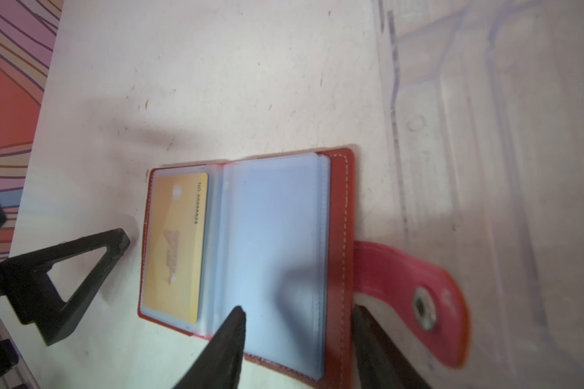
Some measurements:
Would the red strap @ (x=411, y=292) need a longer hook than the gold card @ (x=174, y=245) to pull it in to the camera? Format: JSON
Answer: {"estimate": "no"}
To keep clear of the gold card @ (x=174, y=245), which way should the gripper head, left or right, from the camera's view? Format: JSON
Answer: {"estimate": "right"}
From the camera's viewpoint, would 'go left of the gold card @ (x=174, y=245)' be a good hint for finding the red strap @ (x=411, y=292)? Format: JSON
Answer: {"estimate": "no"}
Suppose a sound pulse were emitted from the camera. Which would it hit later, the red strap @ (x=411, y=292) or the gold card @ (x=174, y=245)? Format: JSON
Answer: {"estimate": "the gold card"}
